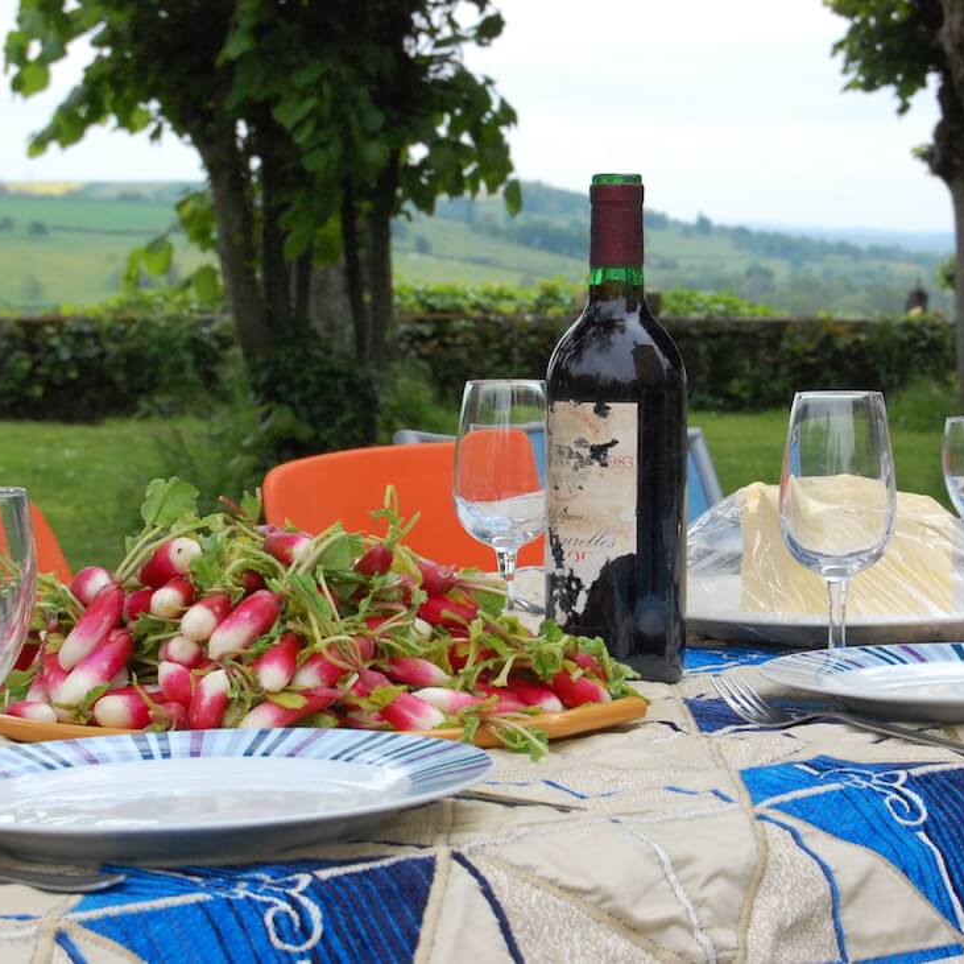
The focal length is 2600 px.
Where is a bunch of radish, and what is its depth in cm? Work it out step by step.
Position in the image: (290, 636)
Opposite edges: (34, 623), (631, 670)
Apparent size = √((631 - 34)² + (670 - 623)²) = 599 px
Actual size ≈ 32.4 cm
Distance = focal length × actual size / apparent size = 2600 × 32.4 / 599 = 140.6 cm
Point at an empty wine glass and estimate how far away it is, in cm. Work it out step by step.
Position in the image: (838, 491)
Opposite edges: (835, 646), (838, 392)
Apparent size = √((838 - 835)² + (646 - 392)²) = 254 px
Actual size ≈ 15.0 cm
Distance = focal length × actual size / apparent size = 2600 × 15.0 / 254 = 153.5 cm
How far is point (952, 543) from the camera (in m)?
1.757
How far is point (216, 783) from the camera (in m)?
1.243
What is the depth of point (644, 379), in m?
1.508
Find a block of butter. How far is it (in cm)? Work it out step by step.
Position in the image: (873, 586)
Opposite edges: (743, 554), (952, 566)
Apparent size = √((952 - 743)² + (566 - 554)²) = 209 px
Actual size ≈ 14.0 cm
Distance = focal length × actual size / apparent size = 2600 × 14.0 / 209 = 174.2 cm
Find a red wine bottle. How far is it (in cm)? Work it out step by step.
Position in the image: (617, 456)
Opposite edges: (608, 174), (625, 661)
Apparent size = √((625 - 608)² + (661 - 174)²) = 487 px
Actual size ≈ 28.3 cm
Distance = focal length × actual size / apparent size = 2600 × 28.3 / 487 = 151.1 cm
